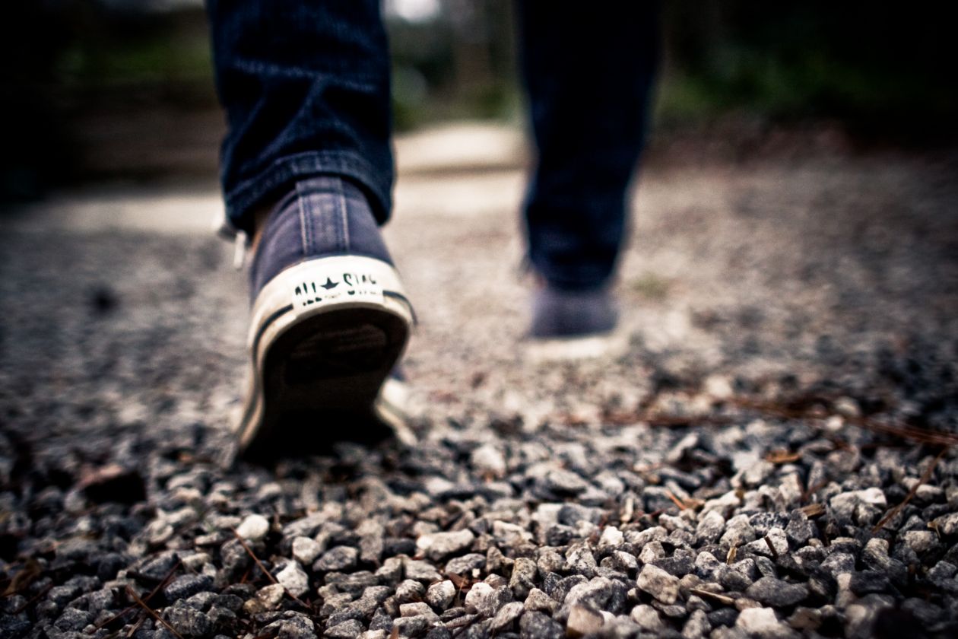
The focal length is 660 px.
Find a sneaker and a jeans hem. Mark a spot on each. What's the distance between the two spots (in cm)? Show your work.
Sneaker: at (319, 323), depth ≈ 37.3 cm
Jeans hem: at (301, 172), depth ≈ 38.8 cm
Offset across the image ≈ 9.0 cm
Depth offset = 38.8 - 37.3 = 1.5 cm
Straight-line distance = sqrt(offset across the image^2 + depth offset^2) = sqrt(9.0^2 + 1.5^2) = 9.1 cm
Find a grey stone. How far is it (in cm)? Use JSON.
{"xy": [776, 592], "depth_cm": 30.7}
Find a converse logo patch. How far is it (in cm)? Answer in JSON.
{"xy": [337, 289], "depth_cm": 36.9}
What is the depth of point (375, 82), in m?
0.410
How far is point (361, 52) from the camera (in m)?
0.399
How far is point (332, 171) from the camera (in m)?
0.393
